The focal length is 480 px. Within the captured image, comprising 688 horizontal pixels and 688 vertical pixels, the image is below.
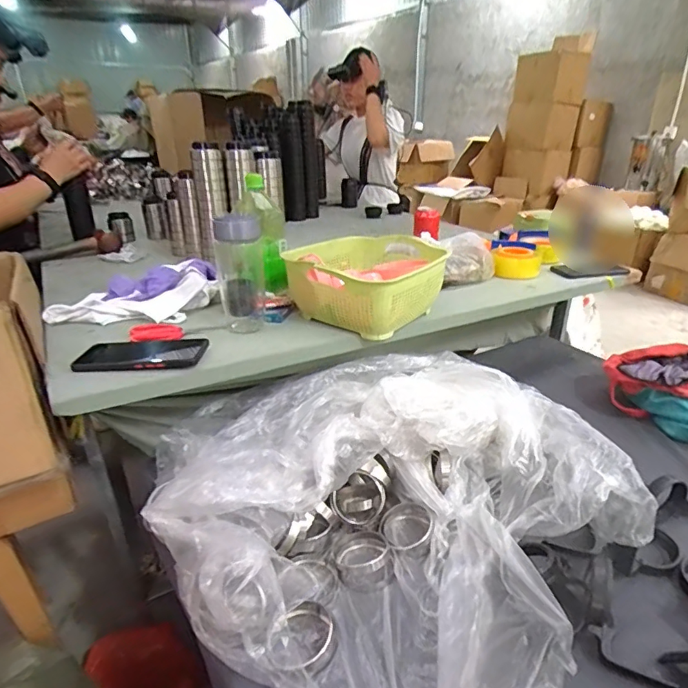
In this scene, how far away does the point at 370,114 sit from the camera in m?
2.32

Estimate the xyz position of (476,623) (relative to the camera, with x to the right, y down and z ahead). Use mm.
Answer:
(132, 278, 461)

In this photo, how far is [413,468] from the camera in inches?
25.19

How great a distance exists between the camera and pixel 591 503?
507mm

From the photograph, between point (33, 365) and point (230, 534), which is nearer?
point (230, 534)

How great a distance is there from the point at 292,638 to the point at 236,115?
7.201 ft

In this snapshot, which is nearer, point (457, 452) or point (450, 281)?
point (457, 452)

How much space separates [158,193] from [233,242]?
1.06 m

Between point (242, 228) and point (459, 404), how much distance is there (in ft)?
1.33

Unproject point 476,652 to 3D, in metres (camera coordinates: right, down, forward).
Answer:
(0.126, 0.293, 0.439)

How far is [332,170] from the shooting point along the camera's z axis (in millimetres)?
2740

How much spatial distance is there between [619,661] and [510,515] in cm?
17.8

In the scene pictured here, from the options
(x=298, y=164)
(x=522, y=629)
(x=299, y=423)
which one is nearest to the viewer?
(x=522, y=629)

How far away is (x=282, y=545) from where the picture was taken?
56.3 cm

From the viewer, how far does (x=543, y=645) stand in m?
0.40

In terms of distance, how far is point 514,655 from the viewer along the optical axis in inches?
16.18

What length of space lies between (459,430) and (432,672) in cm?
26.9

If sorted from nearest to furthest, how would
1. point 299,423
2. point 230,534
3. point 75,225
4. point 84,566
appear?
point 230,534 < point 299,423 < point 84,566 < point 75,225

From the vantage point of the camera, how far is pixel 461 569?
527 millimetres

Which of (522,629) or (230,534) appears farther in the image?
(230,534)

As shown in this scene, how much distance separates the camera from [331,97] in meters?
2.44

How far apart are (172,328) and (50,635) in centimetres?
54.6

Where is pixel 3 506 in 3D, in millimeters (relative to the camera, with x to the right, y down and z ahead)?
(-458, 221, 671)
